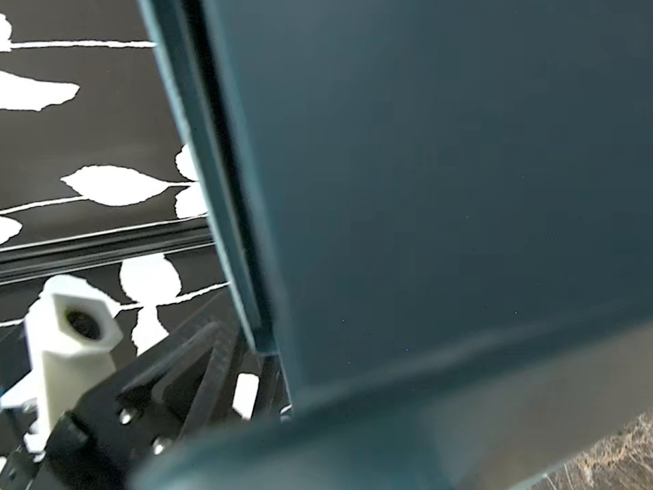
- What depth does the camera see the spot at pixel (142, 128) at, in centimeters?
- Approximately 56.8 cm.
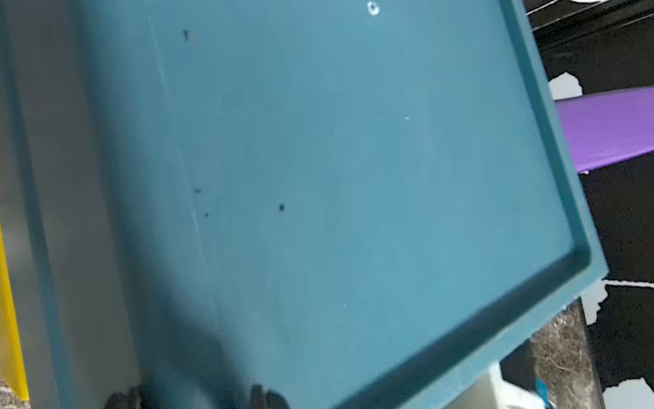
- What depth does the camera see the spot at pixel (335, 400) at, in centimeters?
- Approximately 11.8 cm.
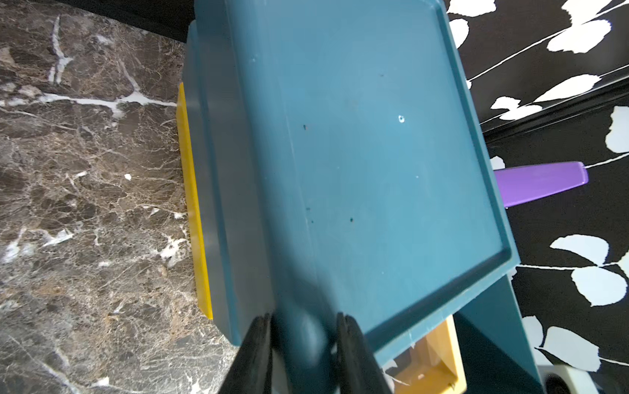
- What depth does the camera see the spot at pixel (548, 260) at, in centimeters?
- Approximately 61.4 cm.
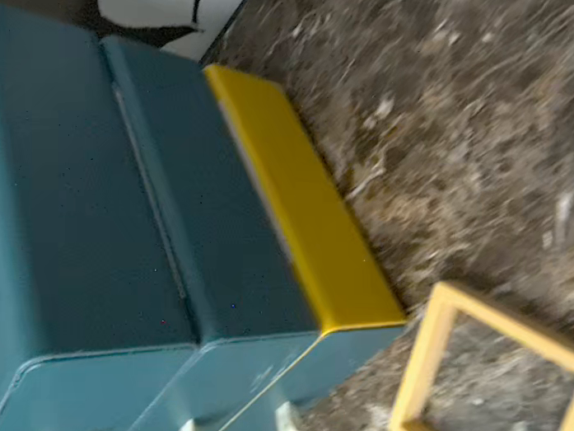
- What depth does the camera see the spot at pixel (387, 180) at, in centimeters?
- Approximately 36.0 cm.
